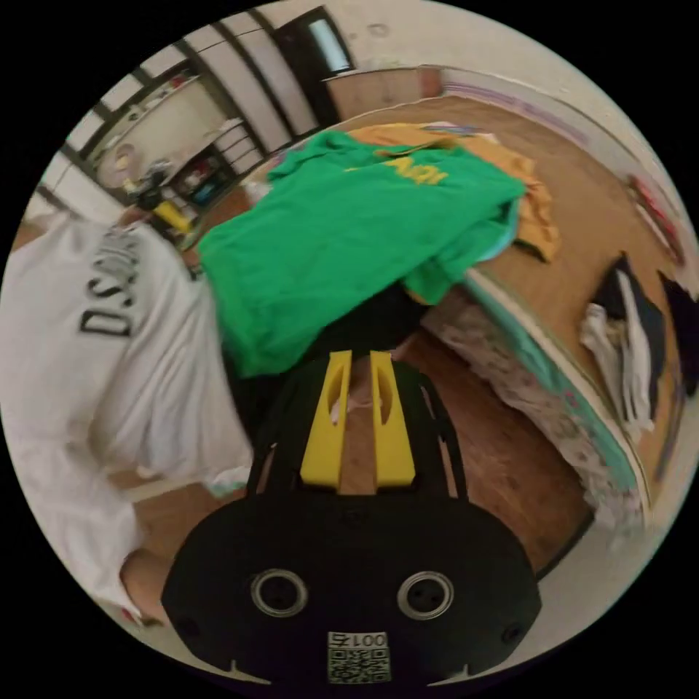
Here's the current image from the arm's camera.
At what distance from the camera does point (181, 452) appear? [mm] 232 mm.
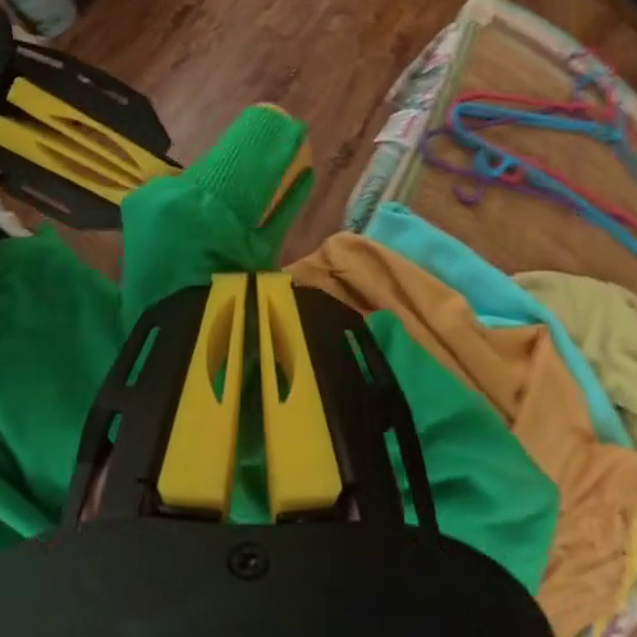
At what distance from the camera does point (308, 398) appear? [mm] 79 mm.
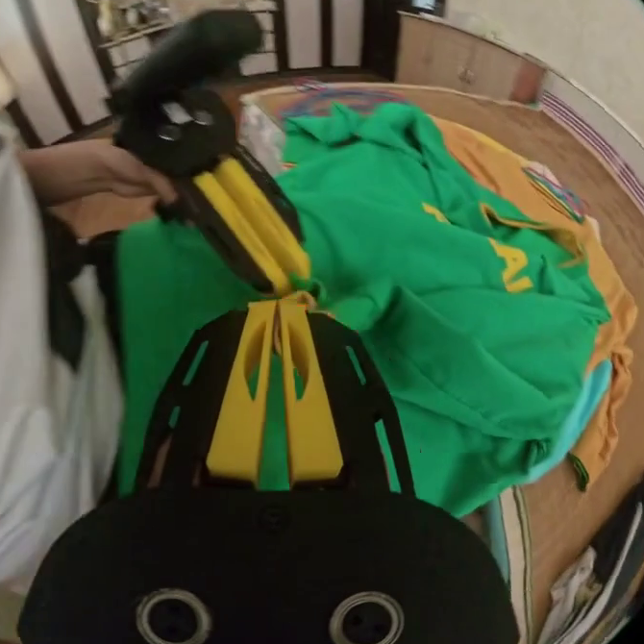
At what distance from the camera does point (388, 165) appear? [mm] 397 mm.
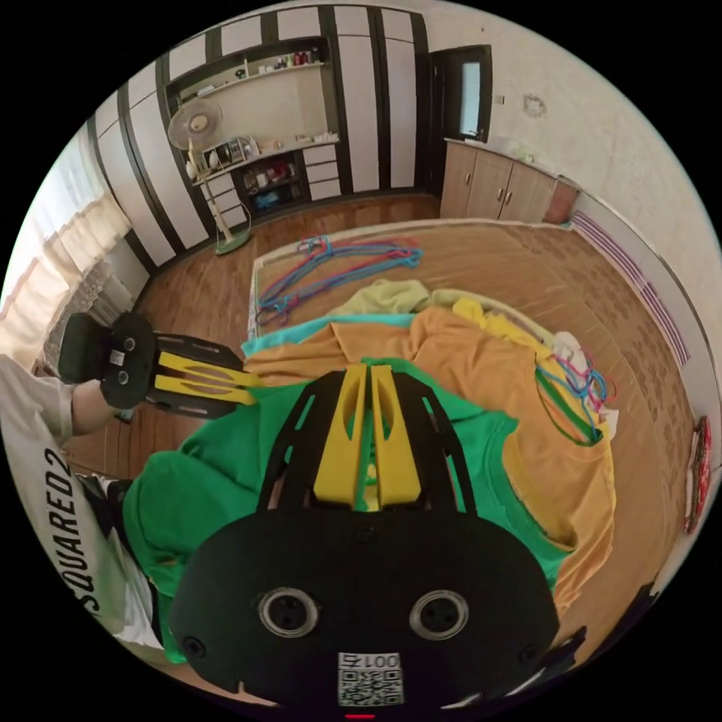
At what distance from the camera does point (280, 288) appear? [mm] 555 mm.
